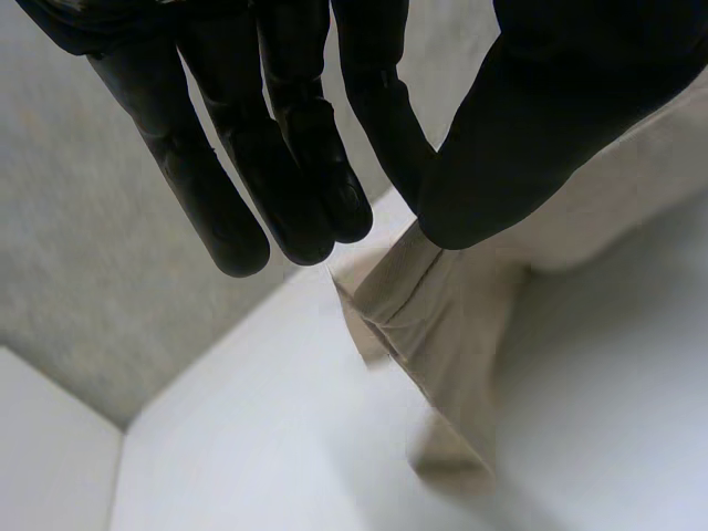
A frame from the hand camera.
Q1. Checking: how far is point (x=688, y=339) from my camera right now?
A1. 0.319 metres.

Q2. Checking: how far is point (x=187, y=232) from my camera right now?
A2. 0.735 metres.

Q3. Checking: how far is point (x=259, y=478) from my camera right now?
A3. 0.463 metres.

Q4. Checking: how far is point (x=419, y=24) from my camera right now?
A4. 0.815 metres.

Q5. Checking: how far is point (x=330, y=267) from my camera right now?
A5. 0.745 metres.

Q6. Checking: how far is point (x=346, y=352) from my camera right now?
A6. 0.560 metres.

